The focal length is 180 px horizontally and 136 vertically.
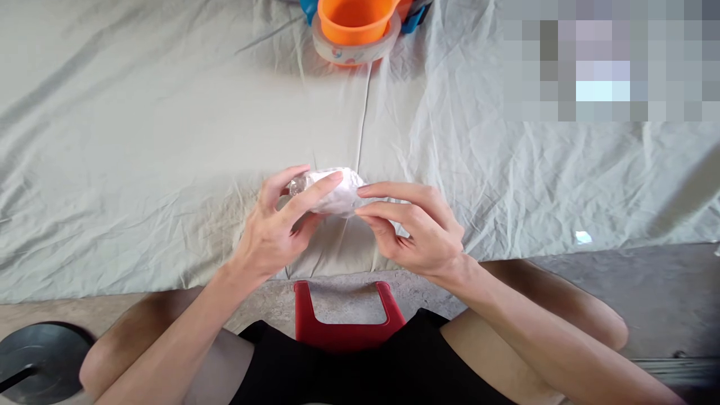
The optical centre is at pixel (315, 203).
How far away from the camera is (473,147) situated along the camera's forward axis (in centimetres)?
23.3

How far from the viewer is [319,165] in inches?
9.27

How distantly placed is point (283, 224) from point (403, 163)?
0.622 ft

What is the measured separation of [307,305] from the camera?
22.20 inches

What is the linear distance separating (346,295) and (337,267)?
63.1 cm

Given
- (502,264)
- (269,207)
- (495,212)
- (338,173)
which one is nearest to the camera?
(338,173)

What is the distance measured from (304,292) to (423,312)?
371 millimetres

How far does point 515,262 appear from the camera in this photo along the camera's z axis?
34.6cm

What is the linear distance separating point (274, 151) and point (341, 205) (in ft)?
0.457

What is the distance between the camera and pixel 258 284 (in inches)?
7.36

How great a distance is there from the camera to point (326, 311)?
0.724 m

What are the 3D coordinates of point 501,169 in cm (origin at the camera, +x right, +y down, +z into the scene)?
(24.4, -5.9, 23.2)

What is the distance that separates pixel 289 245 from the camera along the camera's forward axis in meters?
0.180

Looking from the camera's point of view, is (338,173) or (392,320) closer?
(338,173)

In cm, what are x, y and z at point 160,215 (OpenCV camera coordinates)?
(-20.6, 2.0, 23.6)

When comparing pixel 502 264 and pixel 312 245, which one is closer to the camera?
pixel 312 245

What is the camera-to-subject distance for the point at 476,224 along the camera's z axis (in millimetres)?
231

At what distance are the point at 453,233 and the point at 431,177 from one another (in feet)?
0.445

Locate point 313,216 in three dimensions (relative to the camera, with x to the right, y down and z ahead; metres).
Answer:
(-0.002, 0.019, 0.195)

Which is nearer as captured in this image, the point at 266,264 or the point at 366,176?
the point at 266,264

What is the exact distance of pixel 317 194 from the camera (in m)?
0.139

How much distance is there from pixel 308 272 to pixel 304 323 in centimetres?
42.4

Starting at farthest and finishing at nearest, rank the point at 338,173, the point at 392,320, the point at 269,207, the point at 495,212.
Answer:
the point at 392,320
the point at 495,212
the point at 269,207
the point at 338,173
